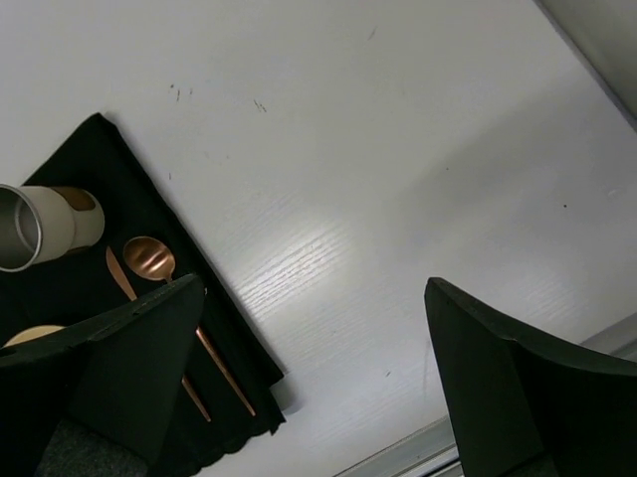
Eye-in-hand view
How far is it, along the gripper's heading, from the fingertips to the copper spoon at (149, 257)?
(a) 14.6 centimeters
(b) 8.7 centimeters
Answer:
(a)
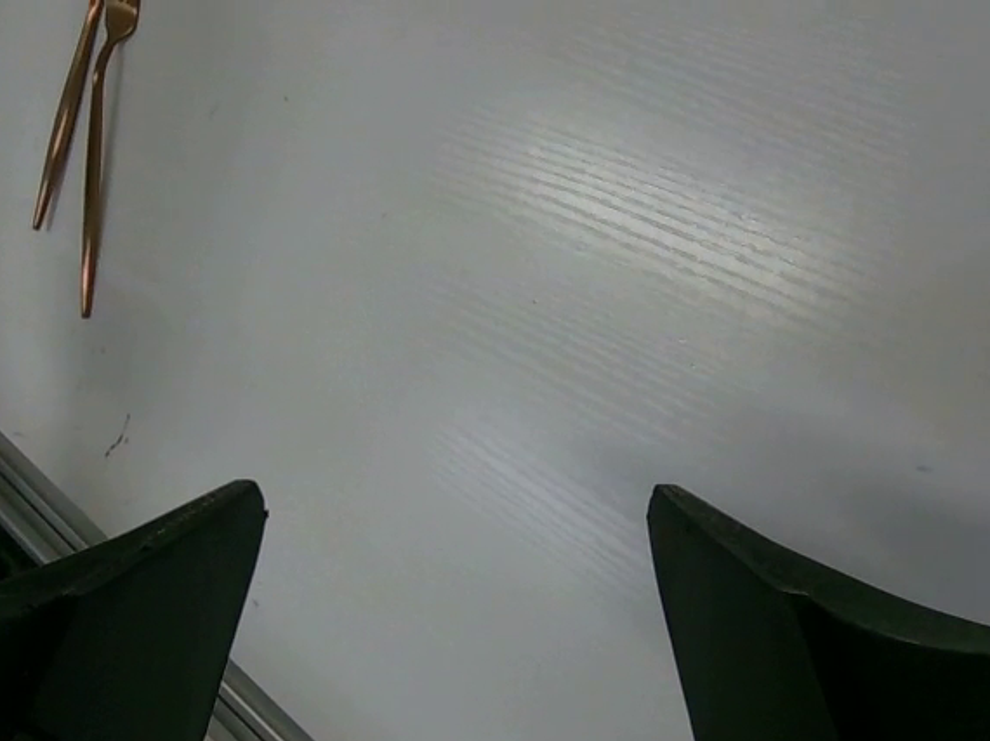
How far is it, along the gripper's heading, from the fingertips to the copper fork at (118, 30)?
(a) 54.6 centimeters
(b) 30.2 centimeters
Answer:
(b)
